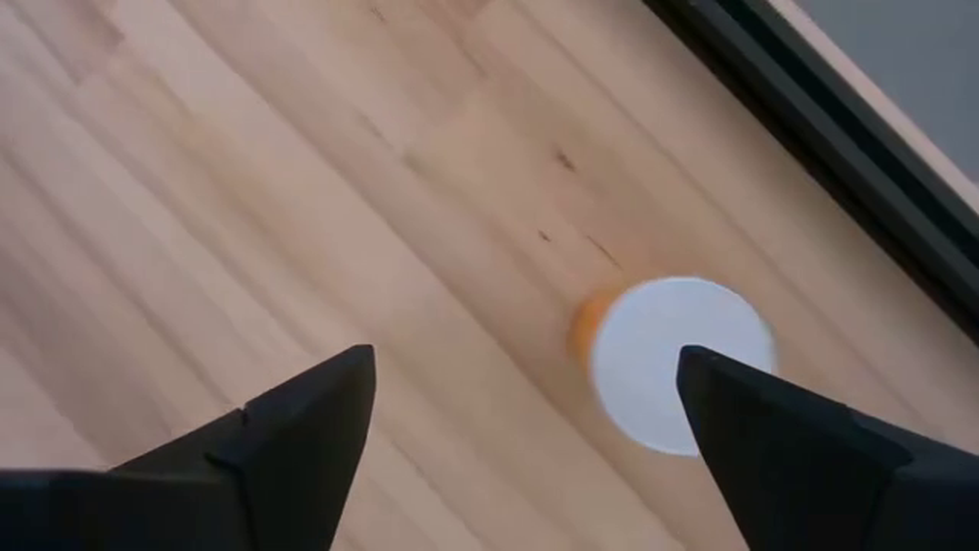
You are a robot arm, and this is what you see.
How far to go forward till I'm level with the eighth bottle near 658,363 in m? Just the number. 0.013
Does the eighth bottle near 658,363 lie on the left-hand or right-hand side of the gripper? right
